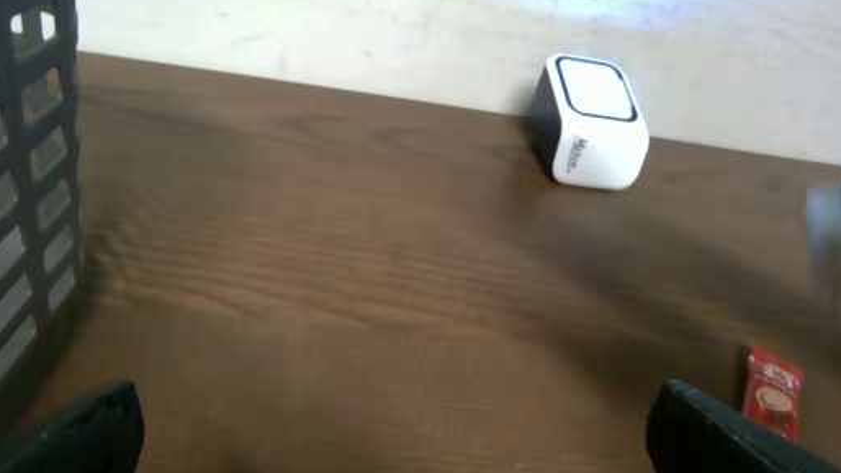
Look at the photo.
(1) From the jaws, how far left or right is the red packet?
1: 9.4 in left 2: 9.4 in right
Solution: 2
(2) How far away along the pointing direction is the red packet from the gripper fingertips?
1: 7.1 in 2: 4.1 in
Solution: 1
